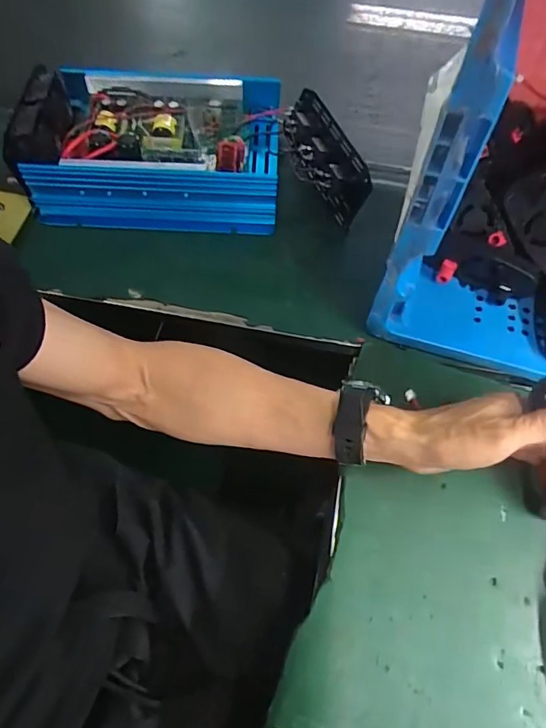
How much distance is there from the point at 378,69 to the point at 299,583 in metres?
0.765

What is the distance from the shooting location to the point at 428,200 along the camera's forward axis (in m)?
0.374

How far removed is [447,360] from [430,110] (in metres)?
0.261

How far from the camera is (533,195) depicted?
1.670 ft

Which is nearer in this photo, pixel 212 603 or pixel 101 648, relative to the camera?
pixel 101 648

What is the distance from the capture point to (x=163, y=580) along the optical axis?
47.7cm

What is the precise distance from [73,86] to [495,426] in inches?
26.34

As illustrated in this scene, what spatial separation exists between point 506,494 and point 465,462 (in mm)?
113

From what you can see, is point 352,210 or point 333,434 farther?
point 352,210

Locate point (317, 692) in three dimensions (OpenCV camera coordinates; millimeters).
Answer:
(34, 248, 369)

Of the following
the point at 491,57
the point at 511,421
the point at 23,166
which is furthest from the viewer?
the point at 23,166

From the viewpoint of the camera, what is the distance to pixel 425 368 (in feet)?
1.719

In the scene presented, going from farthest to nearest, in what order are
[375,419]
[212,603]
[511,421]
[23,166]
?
1. [23,166]
2. [212,603]
3. [375,419]
4. [511,421]

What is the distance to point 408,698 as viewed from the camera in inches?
14.66

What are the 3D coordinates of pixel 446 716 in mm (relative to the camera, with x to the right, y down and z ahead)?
(130, 265, 368)

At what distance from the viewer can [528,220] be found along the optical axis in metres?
0.518

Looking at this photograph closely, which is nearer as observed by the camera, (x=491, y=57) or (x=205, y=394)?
(x=491, y=57)

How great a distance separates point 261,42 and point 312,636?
39.01 inches

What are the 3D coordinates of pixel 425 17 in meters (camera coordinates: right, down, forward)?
(0.289, -0.659, 0.934)

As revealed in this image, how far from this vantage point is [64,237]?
0.595 m

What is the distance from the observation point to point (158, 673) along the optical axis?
0.454 m

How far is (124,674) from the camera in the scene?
44.7 cm

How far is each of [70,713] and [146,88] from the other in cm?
70.9
